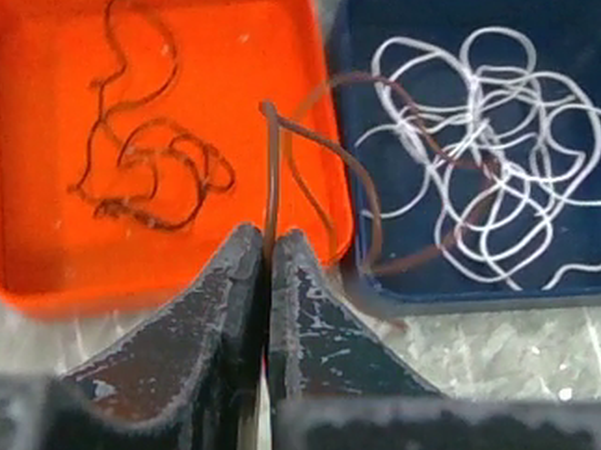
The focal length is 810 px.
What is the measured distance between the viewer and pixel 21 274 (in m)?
0.442

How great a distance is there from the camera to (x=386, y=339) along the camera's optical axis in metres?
0.459

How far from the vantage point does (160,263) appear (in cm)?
45.3

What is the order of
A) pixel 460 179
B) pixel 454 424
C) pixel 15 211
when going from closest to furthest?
pixel 454 424 → pixel 15 211 → pixel 460 179

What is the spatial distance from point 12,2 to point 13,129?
0.073 meters

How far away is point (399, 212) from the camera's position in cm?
47.1

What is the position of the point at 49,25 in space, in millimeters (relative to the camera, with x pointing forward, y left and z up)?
(478, 153, 122)

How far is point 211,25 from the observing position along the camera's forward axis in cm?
49.2

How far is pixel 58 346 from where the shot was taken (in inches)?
17.23

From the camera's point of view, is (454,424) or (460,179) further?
(460,179)

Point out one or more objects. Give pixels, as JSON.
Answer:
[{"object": "thin dark cable", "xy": [274, 158]}, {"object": "white cable", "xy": [495, 140]}]

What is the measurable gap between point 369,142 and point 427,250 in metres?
0.072

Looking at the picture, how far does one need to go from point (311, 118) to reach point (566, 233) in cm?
16.7

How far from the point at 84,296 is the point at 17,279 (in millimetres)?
71

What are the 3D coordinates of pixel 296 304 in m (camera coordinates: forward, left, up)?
(0.104, 0.000, -0.010)

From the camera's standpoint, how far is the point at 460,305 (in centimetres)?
43.0

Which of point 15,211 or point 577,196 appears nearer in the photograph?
point 15,211

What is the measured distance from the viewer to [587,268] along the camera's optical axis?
1.561ft
